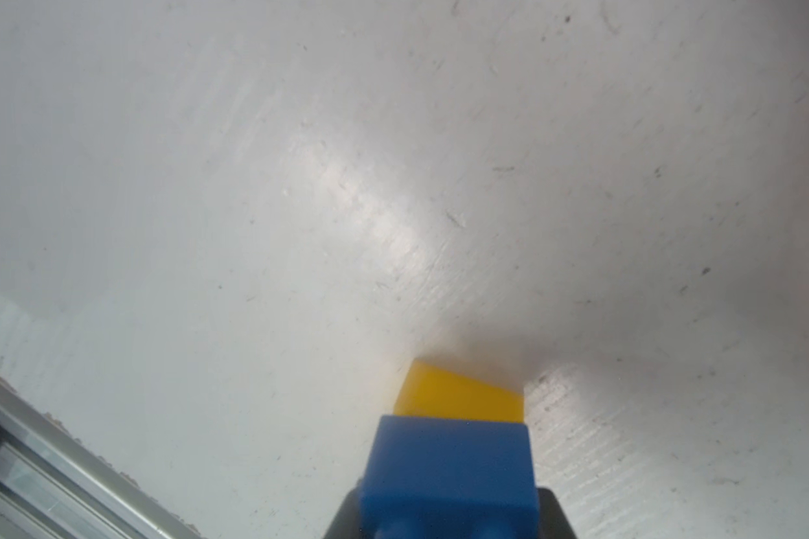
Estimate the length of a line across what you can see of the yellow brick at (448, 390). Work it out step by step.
Real span ~ 3.1 cm
Opposite edges: (402, 387), (522, 395)
Span in the image = sqrt((522 - 402)**2 + (395 - 387)**2) = 120 px
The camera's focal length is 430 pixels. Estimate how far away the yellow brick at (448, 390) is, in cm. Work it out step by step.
Distance = focal length * real span / span in the image = 430 * 3.1 / 120 = 11.1 cm
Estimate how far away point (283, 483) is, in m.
0.14
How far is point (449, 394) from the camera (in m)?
0.11
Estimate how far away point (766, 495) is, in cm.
10.9
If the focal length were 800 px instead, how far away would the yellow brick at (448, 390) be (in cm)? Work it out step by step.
Distance = focal length * real span / span in the image = 800 * 3.1 / 120 = 20.7 cm
